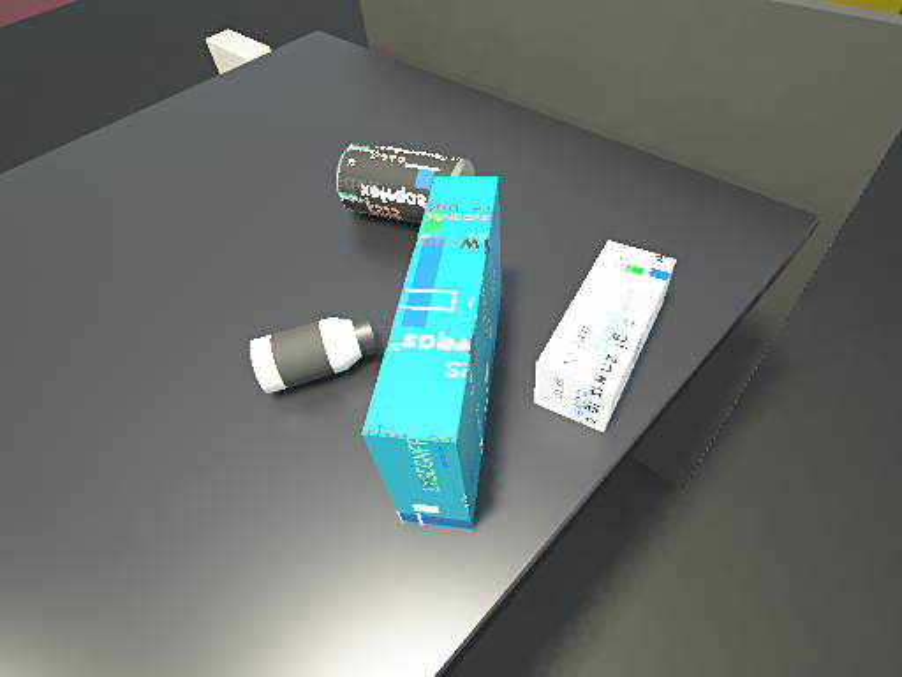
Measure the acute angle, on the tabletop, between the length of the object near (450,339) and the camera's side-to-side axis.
81°
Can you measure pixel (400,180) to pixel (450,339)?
25 cm
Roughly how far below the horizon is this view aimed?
51°
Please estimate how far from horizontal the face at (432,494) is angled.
90°
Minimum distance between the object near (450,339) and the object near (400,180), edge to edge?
6 cm
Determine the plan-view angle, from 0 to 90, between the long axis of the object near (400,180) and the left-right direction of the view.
23°
